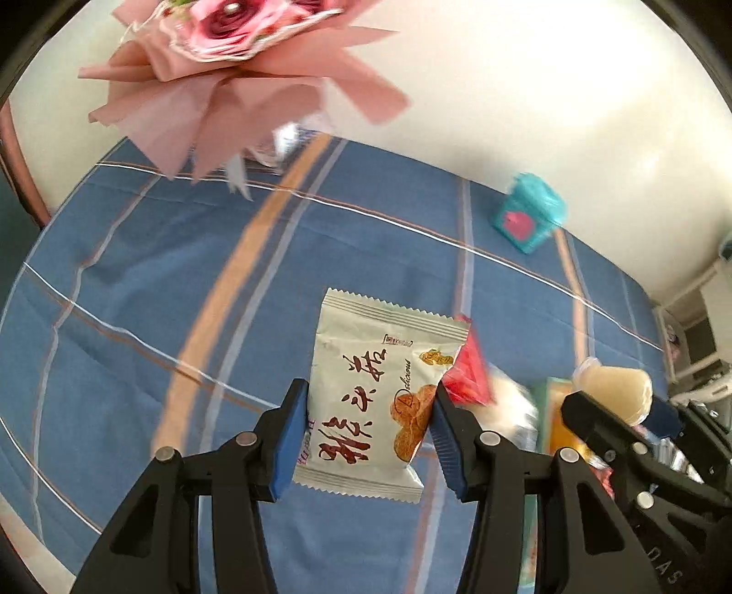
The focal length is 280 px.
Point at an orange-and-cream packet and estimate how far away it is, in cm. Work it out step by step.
Position in the image: (382, 357)
Endpoints: (310, 384), (430, 414)
Size in pixels = √((430 − 310)² + (414 − 384)²) = 124 px
True size ≈ 4.7 cm
Depth = focal length × true size / size in pixels = 280 × 4.7 / 124 = 10.6 cm
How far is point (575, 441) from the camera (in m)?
0.202
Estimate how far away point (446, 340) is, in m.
0.109
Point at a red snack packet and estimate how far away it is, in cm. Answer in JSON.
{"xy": [466, 382], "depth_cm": 19.3}
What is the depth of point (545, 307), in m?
0.308
